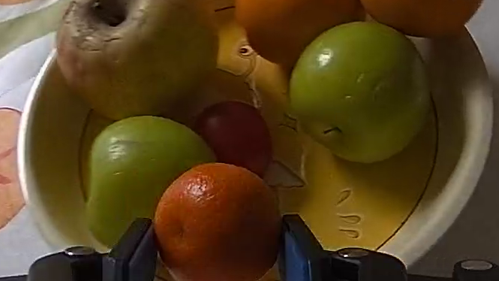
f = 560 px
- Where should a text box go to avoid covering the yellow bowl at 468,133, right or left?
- Left
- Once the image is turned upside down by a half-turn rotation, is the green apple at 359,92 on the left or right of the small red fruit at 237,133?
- Left
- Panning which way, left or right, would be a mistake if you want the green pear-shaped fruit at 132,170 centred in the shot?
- Right
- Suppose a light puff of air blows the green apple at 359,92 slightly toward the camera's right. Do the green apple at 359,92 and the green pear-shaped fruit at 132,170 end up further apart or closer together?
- Further apart
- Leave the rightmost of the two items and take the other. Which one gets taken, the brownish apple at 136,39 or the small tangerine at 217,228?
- The brownish apple
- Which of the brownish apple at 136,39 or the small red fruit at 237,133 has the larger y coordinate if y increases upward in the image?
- The brownish apple
